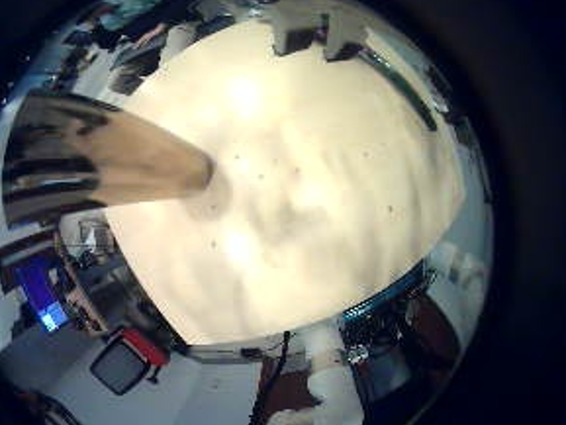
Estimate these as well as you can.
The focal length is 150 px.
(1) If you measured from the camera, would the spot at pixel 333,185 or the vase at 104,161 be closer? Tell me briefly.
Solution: The vase at 104,161, by the look of it.
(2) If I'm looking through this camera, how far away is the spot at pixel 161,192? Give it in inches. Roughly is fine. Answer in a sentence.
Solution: It's 5 inches away.
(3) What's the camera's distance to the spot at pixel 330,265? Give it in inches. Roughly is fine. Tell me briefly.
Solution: Roughly 12 inches.
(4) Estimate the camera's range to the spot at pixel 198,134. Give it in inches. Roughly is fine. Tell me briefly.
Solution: Estimated at 9 inches.
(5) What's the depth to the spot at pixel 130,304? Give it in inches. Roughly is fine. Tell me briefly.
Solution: Approximately 36 inches.
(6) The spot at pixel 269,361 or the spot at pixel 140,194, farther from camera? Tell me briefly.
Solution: The spot at pixel 269,361.
